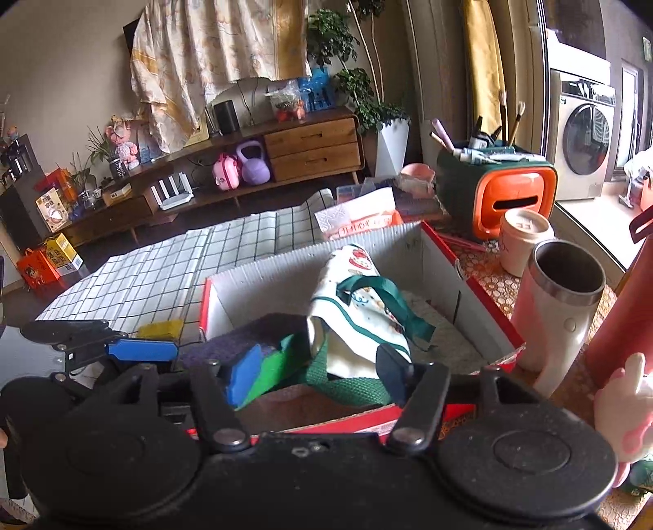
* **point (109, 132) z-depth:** 1.50 meters
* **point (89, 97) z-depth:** 1.35 meters
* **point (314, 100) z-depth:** 1.58 meters
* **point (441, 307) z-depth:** 0.34 meters
